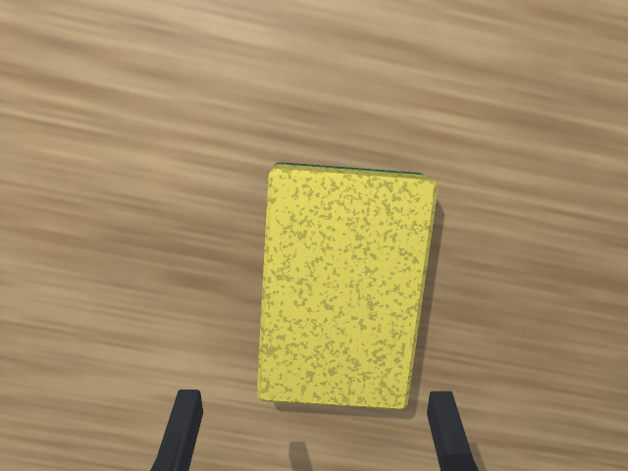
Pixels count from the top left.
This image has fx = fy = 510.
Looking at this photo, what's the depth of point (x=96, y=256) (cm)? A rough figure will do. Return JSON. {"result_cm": 23}
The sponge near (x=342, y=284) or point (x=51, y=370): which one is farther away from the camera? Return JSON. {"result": "point (x=51, y=370)"}
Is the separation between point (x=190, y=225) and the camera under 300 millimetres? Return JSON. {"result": true}
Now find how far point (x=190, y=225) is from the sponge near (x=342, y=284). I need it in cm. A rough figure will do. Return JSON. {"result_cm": 7}
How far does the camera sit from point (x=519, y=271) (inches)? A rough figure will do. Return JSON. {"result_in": 9}
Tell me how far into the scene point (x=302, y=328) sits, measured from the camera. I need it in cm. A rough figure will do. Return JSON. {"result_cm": 21}
